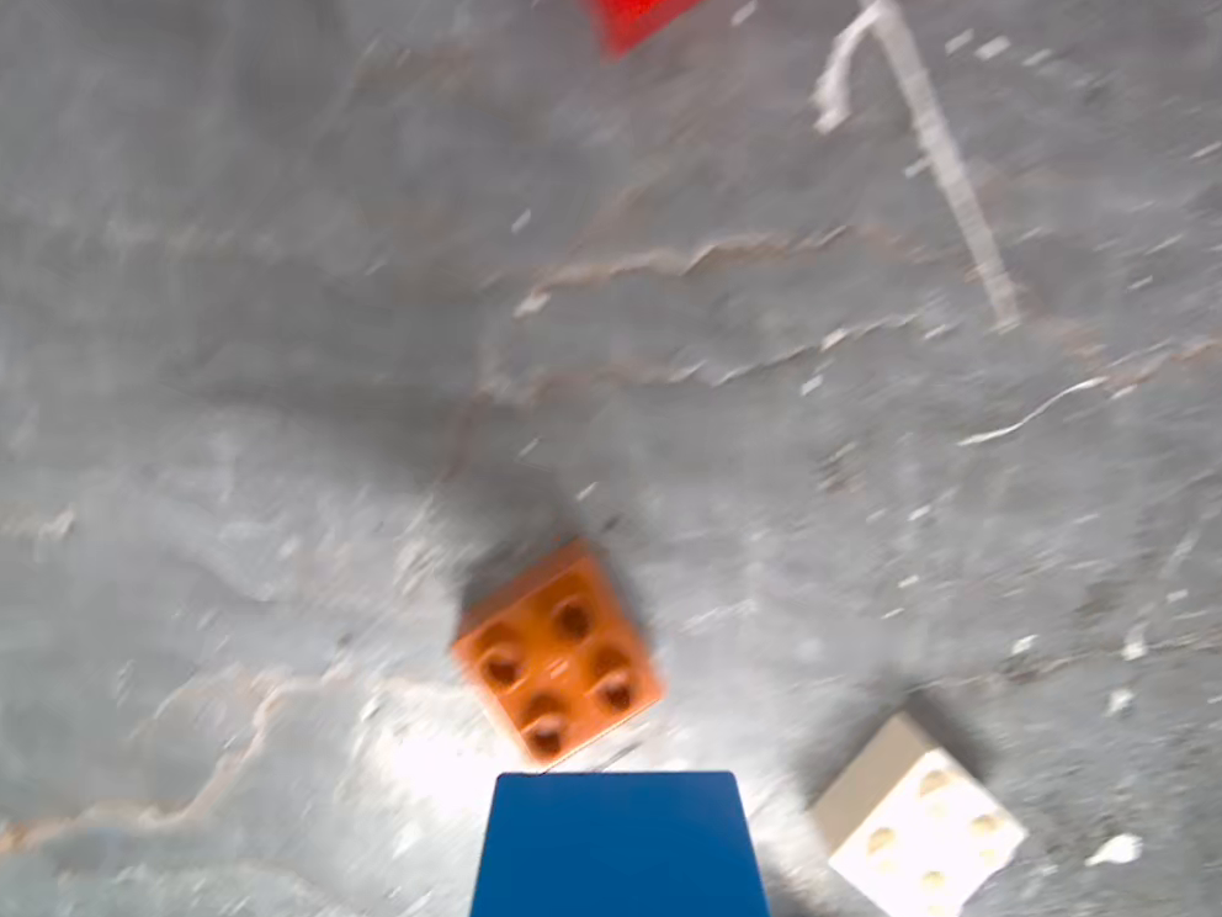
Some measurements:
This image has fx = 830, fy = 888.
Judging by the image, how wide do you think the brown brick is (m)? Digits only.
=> 0.031
